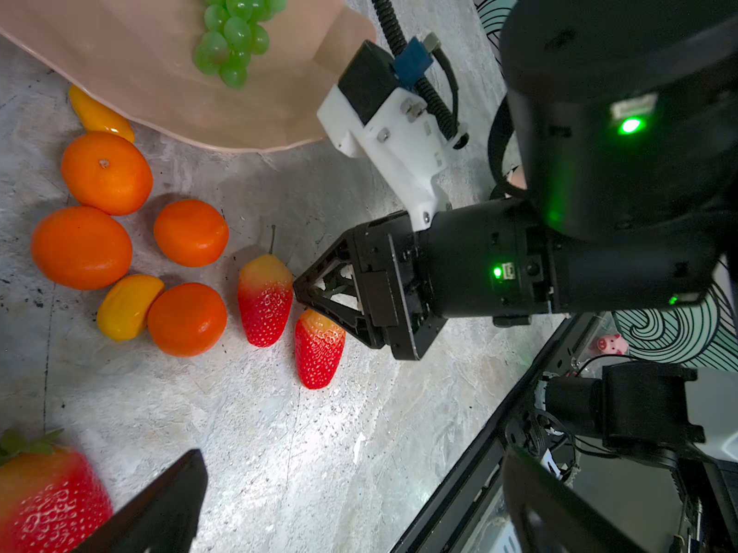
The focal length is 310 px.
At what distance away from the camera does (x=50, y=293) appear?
16.6 centimetres

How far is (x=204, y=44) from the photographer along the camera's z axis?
212 mm

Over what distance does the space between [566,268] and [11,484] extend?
25.3 centimetres

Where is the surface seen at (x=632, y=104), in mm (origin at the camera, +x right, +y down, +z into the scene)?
(59, -36, 74)

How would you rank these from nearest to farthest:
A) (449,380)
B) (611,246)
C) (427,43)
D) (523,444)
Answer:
(611,246) < (427,43) < (449,380) < (523,444)

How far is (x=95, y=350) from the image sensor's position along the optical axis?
17.3cm

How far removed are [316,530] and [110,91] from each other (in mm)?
295

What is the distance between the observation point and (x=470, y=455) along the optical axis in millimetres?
325

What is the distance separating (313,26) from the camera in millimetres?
270

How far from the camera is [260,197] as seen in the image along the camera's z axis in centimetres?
24.9

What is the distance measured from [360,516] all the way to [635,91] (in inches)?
11.30

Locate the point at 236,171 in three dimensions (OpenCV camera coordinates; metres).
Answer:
(-0.105, -0.077, 0.241)

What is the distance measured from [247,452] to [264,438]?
0.013 m

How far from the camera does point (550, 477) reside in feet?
0.255

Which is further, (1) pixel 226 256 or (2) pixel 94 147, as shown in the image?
(1) pixel 226 256

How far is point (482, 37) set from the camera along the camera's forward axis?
1.685 feet

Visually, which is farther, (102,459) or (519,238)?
(102,459)

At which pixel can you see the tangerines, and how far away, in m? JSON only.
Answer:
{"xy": [187, 319], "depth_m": 0.173}

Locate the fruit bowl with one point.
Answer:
[254,139]
